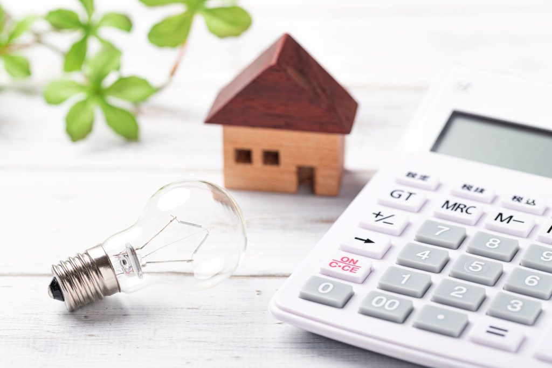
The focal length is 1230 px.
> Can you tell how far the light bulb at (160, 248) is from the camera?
approximately 40 centimetres
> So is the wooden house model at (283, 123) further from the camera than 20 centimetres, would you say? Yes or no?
yes
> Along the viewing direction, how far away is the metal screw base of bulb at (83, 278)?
approximately 39 centimetres
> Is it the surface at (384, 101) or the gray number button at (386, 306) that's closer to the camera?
the gray number button at (386, 306)
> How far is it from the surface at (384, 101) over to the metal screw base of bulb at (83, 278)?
approximately 20 centimetres
